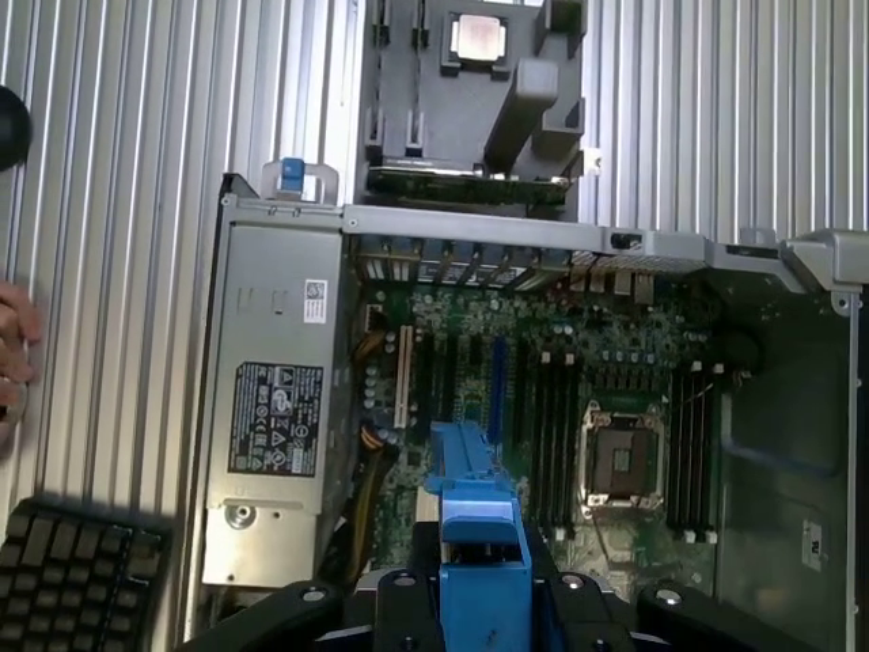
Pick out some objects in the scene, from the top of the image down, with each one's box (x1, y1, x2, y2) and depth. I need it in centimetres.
- open metal computer case: [187, 0, 869, 651], 47.5 cm
- green circuit board: [365, 283, 717, 599], 46.1 cm
- black keyboard: [0, 499, 170, 652], 41.9 cm

